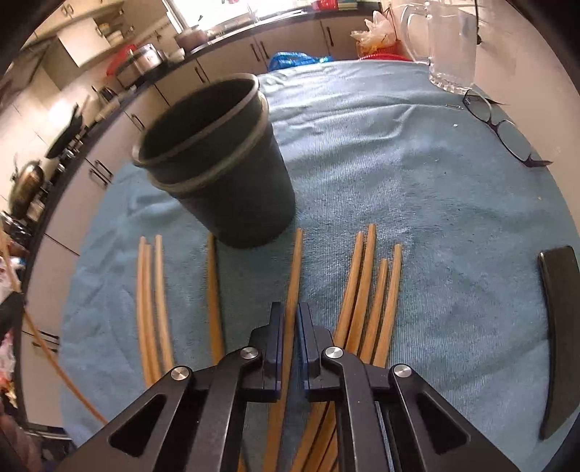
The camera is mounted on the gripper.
camera proximity point 199,332 vs the dark round holder near 221,167 ... The dark round holder near 221,167
point 278,107 or point 212,195 in front ... Point 212,195
point 320,147 camera distance ... 19.6 centimeters
